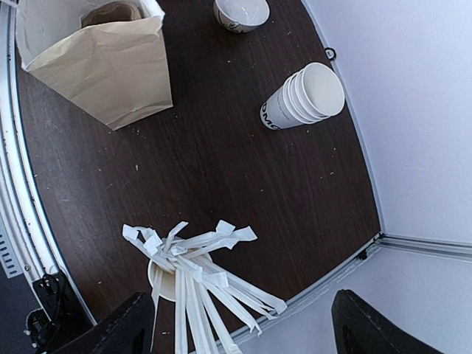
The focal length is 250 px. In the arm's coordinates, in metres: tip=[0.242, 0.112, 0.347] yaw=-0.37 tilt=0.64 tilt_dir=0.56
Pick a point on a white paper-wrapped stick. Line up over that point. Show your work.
White paper-wrapped stick: pixel (210, 310)
Spot straight below the gripper: (162, 224)
Error right in the image ≈ 0.036 m
Error up in the image ≈ -0.090 m
Image right, in the arm's axes = (cos(yaw), sin(yaw)) = (cos(-0.37), sin(-0.37)) = (0.932, -0.362)
Image up, in the arm's axes = (-sin(yaw), cos(yaw)) = (0.362, 0.932)
Move = error right · image right + error up · image up = 0.036 · (0.932, -0.362) + (-0.090) · (0.362, 0.932) = (0.001, -0.097) m
Target = tip + move = (0.242, 0.112) + (0.001, -0.097) = (0.243, 0.015) m
Length of the move = √(0.001² + (-0.097)²) = 0.097 m
Lined up before moving (within 0.02 m)? 0.097 ≥ 0.02, so no
